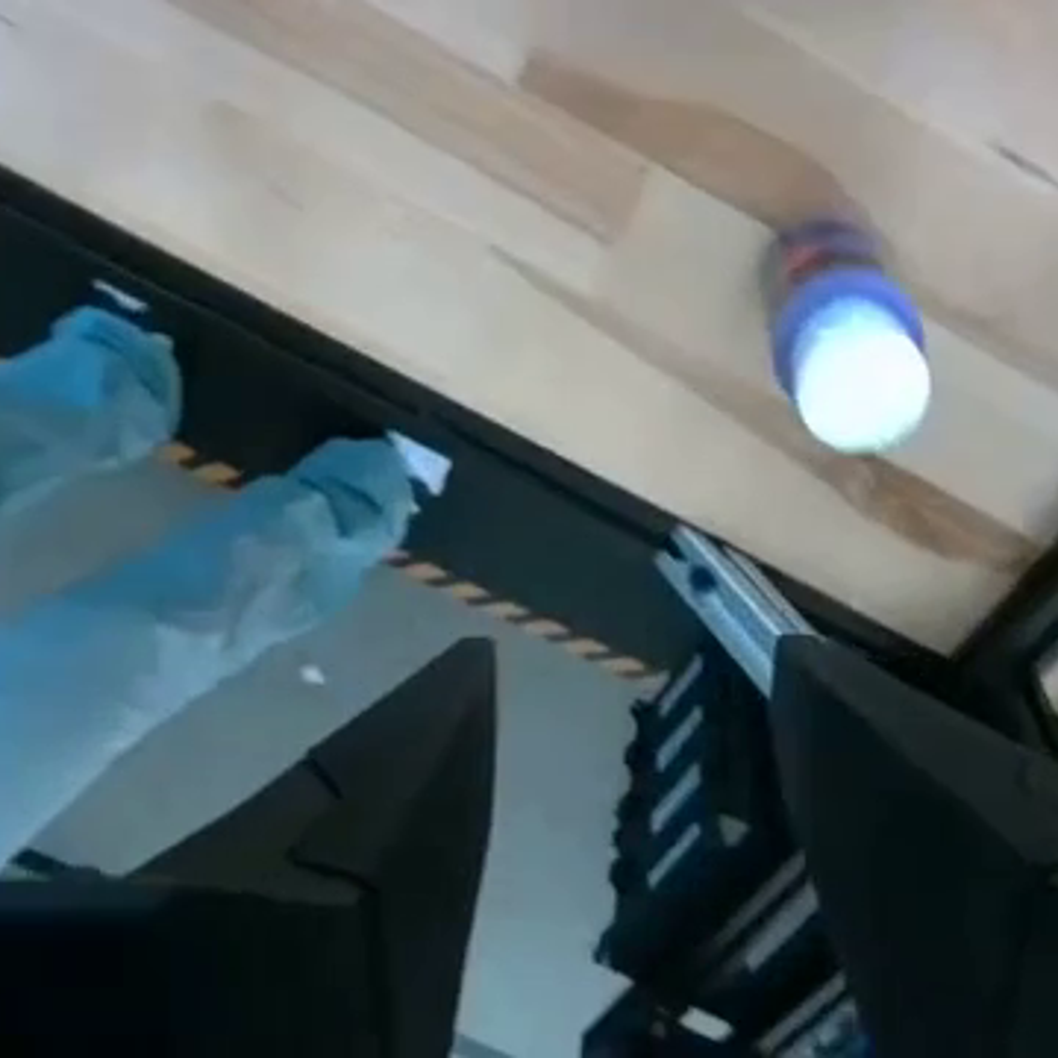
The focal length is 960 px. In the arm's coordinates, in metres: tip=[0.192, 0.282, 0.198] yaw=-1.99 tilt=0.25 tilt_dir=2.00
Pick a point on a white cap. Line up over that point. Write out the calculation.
White cap: pixel (859, 377)
Going straight down, the gripper lands at: (718, 231)
Error right in the image: about 0.031 m
Error up in the image: about -0.001 m
Image right, in the arm's axes = (cos(yaw), sin(yaw)) = (cos(-1.99), sin(-1.99)) = (-0.407, -0.913)
Image up, in the arm's axes = (-sin(yaw), cos(yaw)) = (0.913, -0.407)
Move = error right * image right + error up * image up = 0.031 * (-0.407, -0.913) + (-0.001) * (0.913, -0.407) = (-0.014, -0.028) m
New position = tip + move = (0.192, 0.282) + (-0.014, -0.028) = (0.178, 0.254) m
Distance to move = sqrt((-0.014)^2 + (-0.028)^2) = 0.031 m
Lined up already (within 0.02 m)? 0.031 >= 0.02, so no
